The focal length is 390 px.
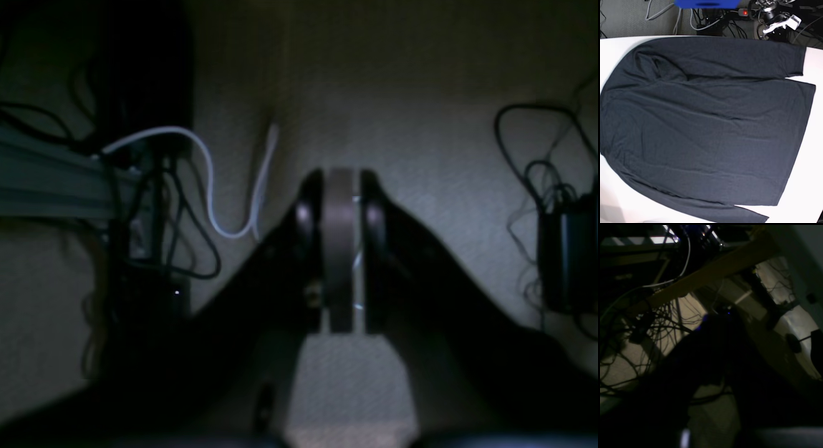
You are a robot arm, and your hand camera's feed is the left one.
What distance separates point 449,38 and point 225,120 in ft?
1.475

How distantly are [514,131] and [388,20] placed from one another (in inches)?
12.95

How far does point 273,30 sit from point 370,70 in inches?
7.16

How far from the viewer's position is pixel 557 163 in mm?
748

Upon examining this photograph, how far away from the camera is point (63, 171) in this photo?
36.6cm

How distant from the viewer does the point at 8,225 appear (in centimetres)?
65.7

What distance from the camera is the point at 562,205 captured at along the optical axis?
0.734m

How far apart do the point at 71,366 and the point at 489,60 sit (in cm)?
91.3

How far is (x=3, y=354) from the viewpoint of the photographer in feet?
2.148

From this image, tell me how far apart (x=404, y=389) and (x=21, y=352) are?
2.088 feet

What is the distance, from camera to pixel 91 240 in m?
0.669

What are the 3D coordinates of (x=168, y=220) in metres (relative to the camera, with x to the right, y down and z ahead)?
(-0.206, -0.006, 0.664)

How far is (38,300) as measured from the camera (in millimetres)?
661

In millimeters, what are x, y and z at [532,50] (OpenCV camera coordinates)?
(475, -355, 741)

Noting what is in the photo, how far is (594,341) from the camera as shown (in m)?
0.761

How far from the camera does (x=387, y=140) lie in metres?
0.711

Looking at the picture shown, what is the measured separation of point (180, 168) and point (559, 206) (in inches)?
28.47

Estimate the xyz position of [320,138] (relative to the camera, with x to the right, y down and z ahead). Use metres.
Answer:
(0.039, -0.152, 0.699)
